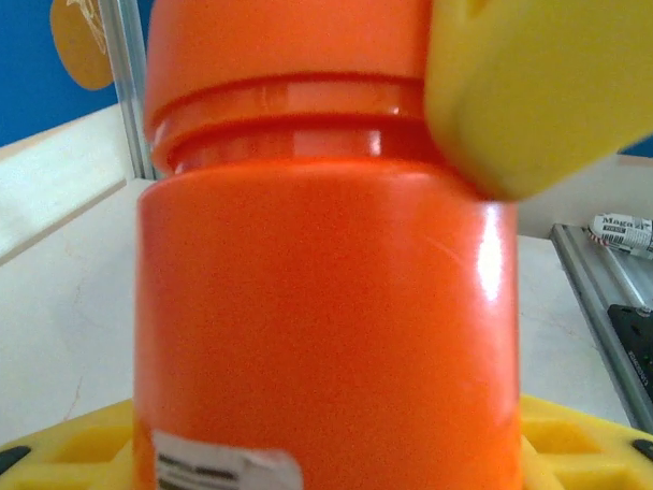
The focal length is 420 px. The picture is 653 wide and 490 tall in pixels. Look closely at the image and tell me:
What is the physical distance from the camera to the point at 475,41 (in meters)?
0.042

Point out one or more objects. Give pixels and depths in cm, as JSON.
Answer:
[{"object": "orange bottle", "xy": [321, 307], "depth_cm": 4.9}]

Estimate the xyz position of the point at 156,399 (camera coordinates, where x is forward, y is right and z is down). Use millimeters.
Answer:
(56, -23, 21)

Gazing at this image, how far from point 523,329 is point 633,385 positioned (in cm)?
10.7

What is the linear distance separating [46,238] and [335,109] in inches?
25.89

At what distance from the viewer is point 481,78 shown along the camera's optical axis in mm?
43

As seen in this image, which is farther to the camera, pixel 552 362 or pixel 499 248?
pixel 552 362

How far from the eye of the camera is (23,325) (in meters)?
0.436

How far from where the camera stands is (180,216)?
0.174 feet

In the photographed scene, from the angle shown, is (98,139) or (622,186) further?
(98,139)

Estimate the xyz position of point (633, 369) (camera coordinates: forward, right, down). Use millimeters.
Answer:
(424, 308, 124)

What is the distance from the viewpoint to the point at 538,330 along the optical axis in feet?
1.541

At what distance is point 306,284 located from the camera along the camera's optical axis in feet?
0.161

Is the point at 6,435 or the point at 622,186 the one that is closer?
the point at 6,435

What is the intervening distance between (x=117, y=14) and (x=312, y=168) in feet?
2.530

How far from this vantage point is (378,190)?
0.049 meters

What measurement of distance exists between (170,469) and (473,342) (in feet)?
0.138

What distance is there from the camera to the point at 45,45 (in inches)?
21.97
